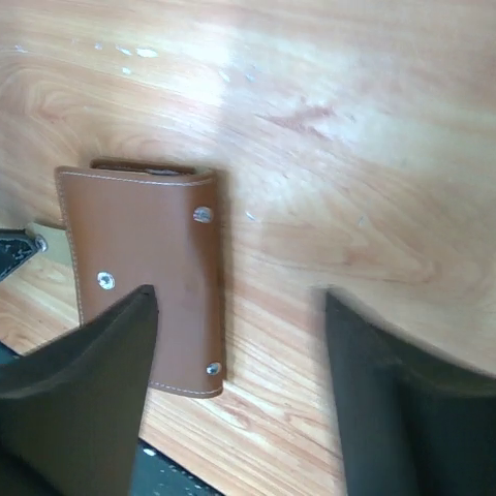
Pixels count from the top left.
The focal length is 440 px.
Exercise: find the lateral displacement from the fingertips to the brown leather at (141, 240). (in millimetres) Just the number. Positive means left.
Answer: +36
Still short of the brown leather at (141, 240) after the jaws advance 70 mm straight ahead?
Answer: no
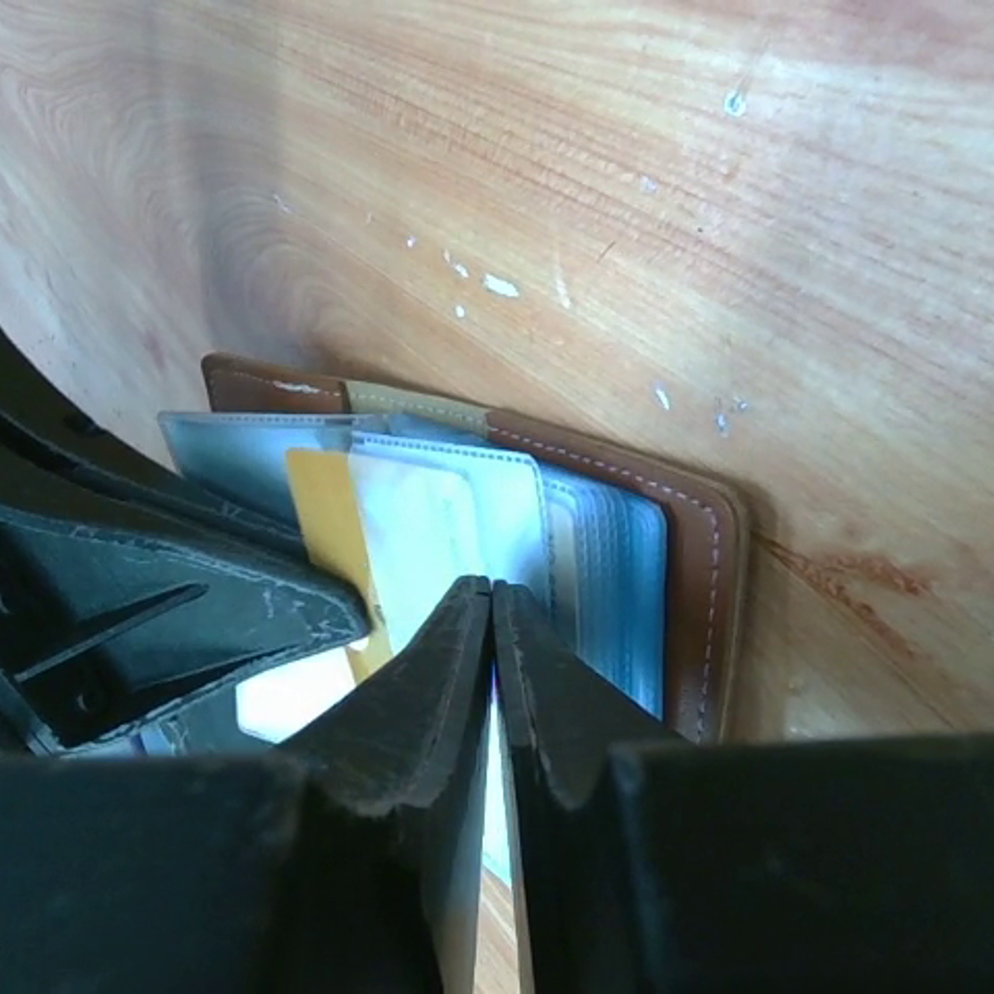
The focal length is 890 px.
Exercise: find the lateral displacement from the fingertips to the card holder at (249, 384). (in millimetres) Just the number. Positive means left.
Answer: +56
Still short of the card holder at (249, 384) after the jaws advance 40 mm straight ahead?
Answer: yes
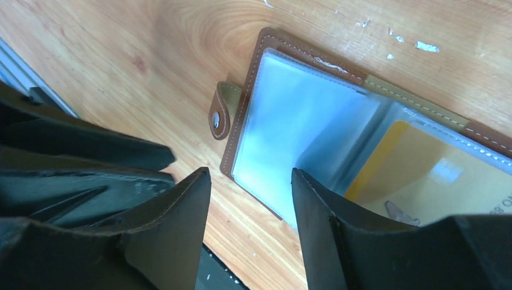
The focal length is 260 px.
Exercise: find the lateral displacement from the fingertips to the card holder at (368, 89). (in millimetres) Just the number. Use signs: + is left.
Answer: -57
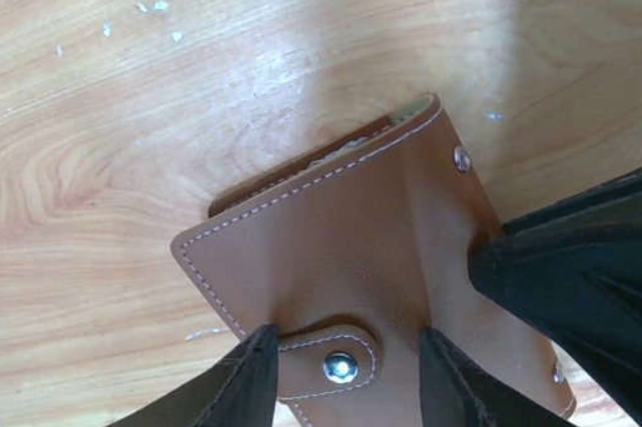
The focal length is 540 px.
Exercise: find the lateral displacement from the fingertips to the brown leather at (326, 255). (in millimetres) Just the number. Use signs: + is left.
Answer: +6
